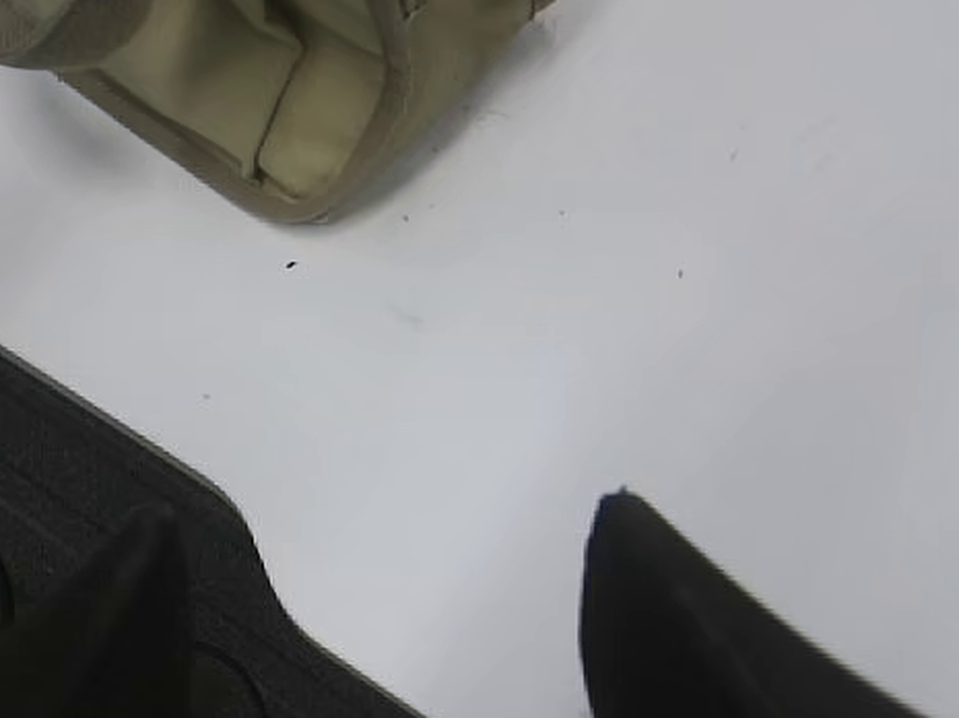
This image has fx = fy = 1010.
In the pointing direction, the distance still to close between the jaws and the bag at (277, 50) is 25.0 centimeters.
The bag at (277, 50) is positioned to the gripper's left.
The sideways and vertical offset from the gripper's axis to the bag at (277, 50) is 3.2 centimeters left and 3.2 centimeters up.
